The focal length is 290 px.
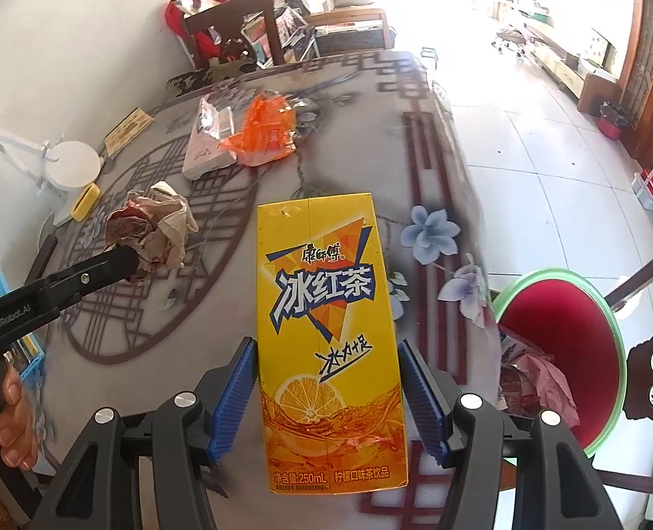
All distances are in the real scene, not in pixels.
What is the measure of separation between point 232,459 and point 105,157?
2.621 ft

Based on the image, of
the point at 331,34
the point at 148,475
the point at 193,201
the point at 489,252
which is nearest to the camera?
the point at 148,475

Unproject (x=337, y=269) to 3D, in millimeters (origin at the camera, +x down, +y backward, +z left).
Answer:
(2, -120, -4)

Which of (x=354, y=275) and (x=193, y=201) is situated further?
(x=193, y=201)

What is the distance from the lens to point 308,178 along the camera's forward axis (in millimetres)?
332

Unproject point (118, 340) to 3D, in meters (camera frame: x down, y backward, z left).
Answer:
(0.092, -0.284, 0.260)

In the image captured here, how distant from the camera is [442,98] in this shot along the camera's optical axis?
0.385 m

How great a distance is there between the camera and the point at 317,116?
0.398 metres

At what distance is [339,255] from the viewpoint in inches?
4.78

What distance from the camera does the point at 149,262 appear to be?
0.508ft

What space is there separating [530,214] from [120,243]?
4.614ft

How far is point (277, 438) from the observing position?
0.096 meters

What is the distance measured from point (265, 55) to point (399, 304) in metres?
1.112

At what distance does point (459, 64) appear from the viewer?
181.6 centimetres

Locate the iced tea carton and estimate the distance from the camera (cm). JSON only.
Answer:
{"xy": [326, 332], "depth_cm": 11.1}

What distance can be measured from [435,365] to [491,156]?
145.7cm

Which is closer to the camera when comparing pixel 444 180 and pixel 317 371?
pixel 317 371

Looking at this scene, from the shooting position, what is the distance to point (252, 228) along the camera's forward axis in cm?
31.3
